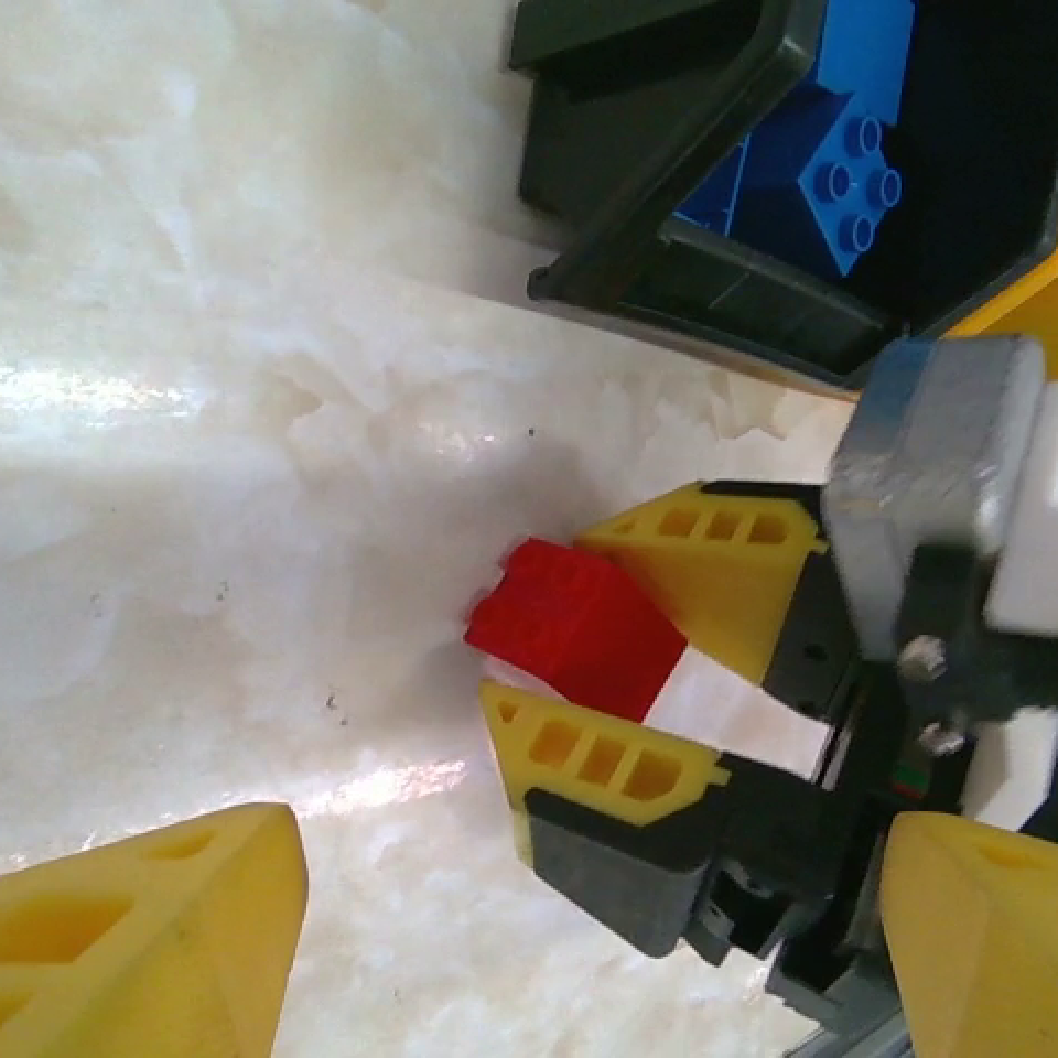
Question: Estimate depth: the red lego at x=569, y=618. A rough figure will do.
Answer: 20 centimetres

Question: To grasp the red lego at x=569, y=618, what opening width is needed? A rough figure will do.
Answer: 3 centimetres

Question: Please tell me how long the red lego at x=569, y=618 is. A rough figure will do.
Answer: 5 centimetres

Question: Estimate the distance from the camera to the black container at x=653, y=87. A rough figure will do.
Answer: 16 centimetres

